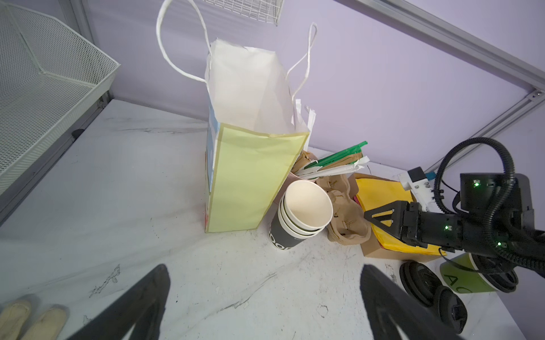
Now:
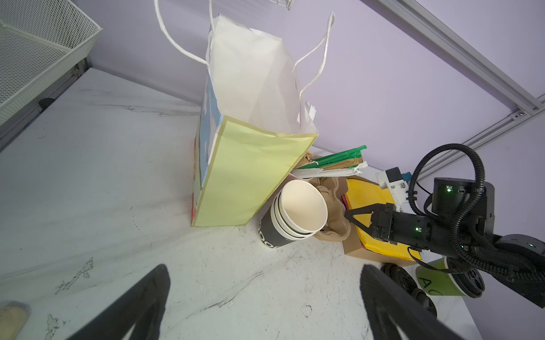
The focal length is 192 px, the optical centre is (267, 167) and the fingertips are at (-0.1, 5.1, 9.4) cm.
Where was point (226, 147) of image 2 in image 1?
[226, 152]
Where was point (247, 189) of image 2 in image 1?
[251, 191]
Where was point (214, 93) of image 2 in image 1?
[212, 105]
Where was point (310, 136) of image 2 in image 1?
[302, 135]
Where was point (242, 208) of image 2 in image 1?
[250, 210]
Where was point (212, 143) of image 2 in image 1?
[214, 149]
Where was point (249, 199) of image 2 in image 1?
[255, 201]
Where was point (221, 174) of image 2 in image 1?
[226, 177]
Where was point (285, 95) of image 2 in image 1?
[282, 102]
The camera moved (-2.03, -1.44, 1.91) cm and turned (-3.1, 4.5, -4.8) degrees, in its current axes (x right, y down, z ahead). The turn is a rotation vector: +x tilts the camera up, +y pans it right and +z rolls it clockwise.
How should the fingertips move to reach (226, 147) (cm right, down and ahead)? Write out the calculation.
Match in image 1: (226, 152)
Lens distortion: small
Corrected for the turn = (226, 152) rotated by (3.1, -4.5, 4.8) degrees = (212, 137)
Disparity in x = 212 − 226 = -14 px
Pixels from centre = 212 − 267 = -55 px
Depth = (focal length × move right − pixels from centre × move ahead) / disparity = (192 × (-2.03) − (-55) × 1.91) / (-14) = (-389.76 − (-105.05)) / (-14) = -284.71 / (-14) = 20.3 cm
Right of the camera = (x − centre x) × depth / focal length = (226 − 267) × 20.3 / 192 = -4.3 cm
Down from the camera = (y − centre y) × depth / focal length = (147 − 167) × 20.3 / 192 = -2.1 cm
From the fingertips = (right, down, depth) − fingertips = (-4.3, -2.1, 20.3) − (-0.1, 5.1, 9.4) = (-4.2, -7.2, 10.9) cm
Would closing now pinch that exact spot? no
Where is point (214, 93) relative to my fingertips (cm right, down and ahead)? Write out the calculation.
Match in image 1: (212, 105)
Lens distortion: small
Corrected for the turn = (212, 105) rotated by (3.1, -4.5, 4.8) degrees = (200, 86)
Disparity in x = 200 − 214 = -14 px
Pixels from centre = 200 − 267 = -67 px
Depth = (focal length × move right − pixels from centre × move ahead) / disparity = (192 × (-2.03) − (-67) × 1.91) / (-14) = (-389.76 − (-127.97)) / (-14) = -261.79 / (-14) = 18.7 cm
Right of the camera ≈ -5.1 cm
Down from the camera ≈ -6.7 cm
From the fingertips = (right, down, depth) − fingertips = (-5.1, -6.7, 18.7) − (-0.1, 5.1, 9.4) = (-5.0, -11.8, 9.3) cm
Would closing now pinch that exact spot? no
